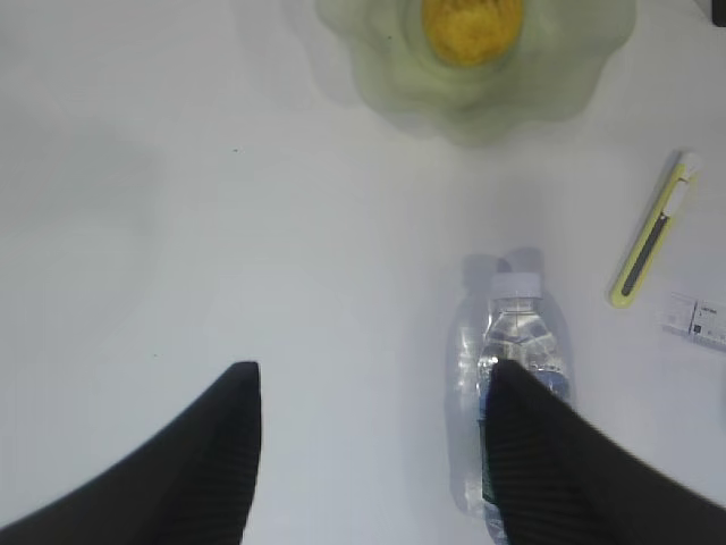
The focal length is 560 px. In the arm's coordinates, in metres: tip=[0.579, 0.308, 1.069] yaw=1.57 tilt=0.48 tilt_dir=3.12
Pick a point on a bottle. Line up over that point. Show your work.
Bottle: at (516, 342)
Where the gripper would land: (362, 347)
Gap right in the image: about 0.103 m
Gap up in the image: about 0.007 m
Image right, in the arm's axes = (cos(yaw), sin(yaw)) = (cos(1.57), sin(1.57)) = (0.001, 1.000)
Image up, in the arm's axes = (-sin(yaw), cos(yaw)) = (-1.000, 0.001)
Move = gap right * image right + gap up * image up = 0.103 * (0.001, 1.000) + 0.007 * (-1.000, 0.001) = (-0.007, 0.103) m
Goal = tip + move = (0.579, 0.308) + (-0.007, 0.103) = (0.572, 0.411) m
Length of the move = sqrt((-0.007)^2 + 0.103^2) = 0.103 m
Lined up to begin with (within 0.02 m)? 0.103 >= 0.02, so no
